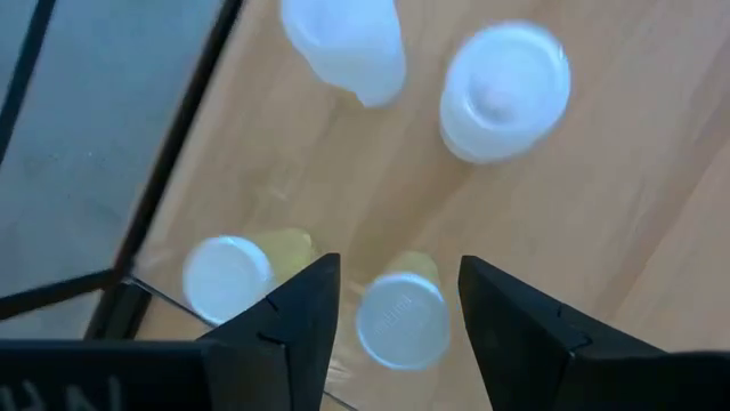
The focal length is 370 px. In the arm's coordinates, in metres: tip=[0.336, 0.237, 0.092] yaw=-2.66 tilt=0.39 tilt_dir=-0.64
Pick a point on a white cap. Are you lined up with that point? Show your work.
White cap: pixel (402, 321)
Spot straight below the gripper: (402, 273)
Gap right in the picture ≈ 0.000 m
Gap up in the picture ≈ -0.013 m
Picture right, in the arm's axes = (cos(yaw), sin(yaw)) = (cos(-2.66), sin(-2.66)) = (-0.886, -0.463)
Picture up, in the arm's axes = (-sin(yaw), cos(yaw)) = (0.463, -0.886)
Move = gap right × picture right + gap up × picture up = 0.000 × (-0.886, -0.463) + (-0.013) × (0.463, -0.886) = (-0.006, 0.012) m
Target = tip + move = (0.336, 0.237) + (-0.006, 0.012) = (0.330, 0.249) m
Length of the move = √((-0.006)² + 0.012²) = 0.013 m
Lined up (within 0.02 m)? 0.013 < 0.02, so yes
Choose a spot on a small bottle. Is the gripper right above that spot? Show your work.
Small bottle: pixel (505, 95)
Spot straight below the gripper: (402, 273)
Gap right in the picture ≈ 0.029 m
Gap up in the picture ≈ 0.048 m
Picture right, in the arm's axes = (cos(yaw), sin(yaw)) = (cos(-2.66), sin(-2.66)) = (-0.886, -0.463)
Picture up, in the arm's axes = (-sin(yaw), cos(yaw)) = (0.463, -0.886)
Move = gap right × picture right + gap up × picture up = 0.029 × (-0.886, -0.463) + 0.048 × (0.463, -0.886) = (-0.003, -0.056) m
Target = tip + move = (0.336, 0.237) + (-0.003, -0.056) = (0.333, 0.181) m
Length of the move = √((-0.003)² + (-0.056)²) = 0.056 m
Lined up (within 0.02 m)? 0.056 ≥ 0.02, so no
